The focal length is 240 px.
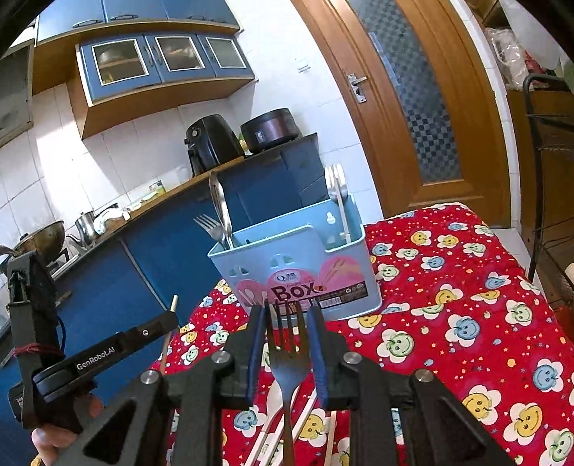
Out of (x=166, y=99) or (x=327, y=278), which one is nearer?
(x=327, y=278)

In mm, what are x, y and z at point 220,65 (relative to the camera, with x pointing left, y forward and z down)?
(388, 1126, -1004)

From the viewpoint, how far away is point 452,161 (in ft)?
3.44

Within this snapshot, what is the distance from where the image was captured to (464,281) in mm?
237

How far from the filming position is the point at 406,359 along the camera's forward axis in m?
0.19

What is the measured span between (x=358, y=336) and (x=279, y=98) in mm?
1533

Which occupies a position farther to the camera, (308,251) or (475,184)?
(475,184)

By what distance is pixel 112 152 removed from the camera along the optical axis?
918 millimetres

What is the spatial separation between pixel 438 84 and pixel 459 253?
1.14m

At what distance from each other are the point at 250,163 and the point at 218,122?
33.0 centimetres

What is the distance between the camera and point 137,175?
1029 mm

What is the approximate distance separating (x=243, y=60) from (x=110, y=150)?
1.02 m

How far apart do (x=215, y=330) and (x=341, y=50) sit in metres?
1.43

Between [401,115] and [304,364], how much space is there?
134.9 cm

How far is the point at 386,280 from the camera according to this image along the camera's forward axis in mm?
321

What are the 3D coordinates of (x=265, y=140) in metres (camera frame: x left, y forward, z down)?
(0.118, 1.255, -0.515)

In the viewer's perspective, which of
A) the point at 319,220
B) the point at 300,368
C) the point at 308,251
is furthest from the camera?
the point at 319,220

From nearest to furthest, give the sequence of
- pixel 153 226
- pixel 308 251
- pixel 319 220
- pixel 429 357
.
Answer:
1. pixel 429 357
2. pixel 308 251
3. pixel 319 220
4. pixel 153 226

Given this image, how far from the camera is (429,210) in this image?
1.348ft

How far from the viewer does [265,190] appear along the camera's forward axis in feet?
3.40

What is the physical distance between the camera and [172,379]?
0.218ft

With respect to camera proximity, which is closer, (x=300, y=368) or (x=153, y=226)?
(x=300, y=368)

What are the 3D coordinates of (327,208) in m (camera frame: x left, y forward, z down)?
(-0.050, 0.296, -0.031)
